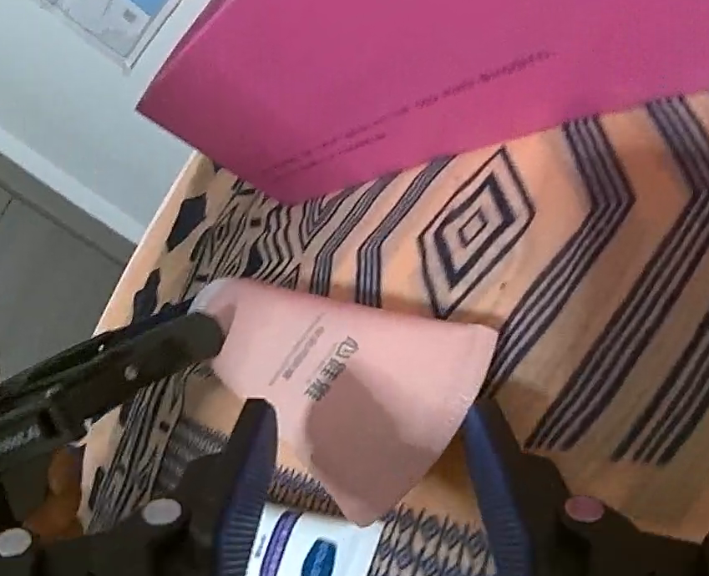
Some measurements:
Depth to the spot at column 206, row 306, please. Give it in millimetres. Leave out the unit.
227
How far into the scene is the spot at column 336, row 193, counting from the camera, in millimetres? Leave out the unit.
262
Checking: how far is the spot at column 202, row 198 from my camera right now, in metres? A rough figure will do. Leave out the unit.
0.44
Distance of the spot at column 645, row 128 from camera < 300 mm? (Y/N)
Y
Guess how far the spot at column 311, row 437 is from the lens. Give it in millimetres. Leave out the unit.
143
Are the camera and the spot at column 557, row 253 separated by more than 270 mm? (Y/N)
N
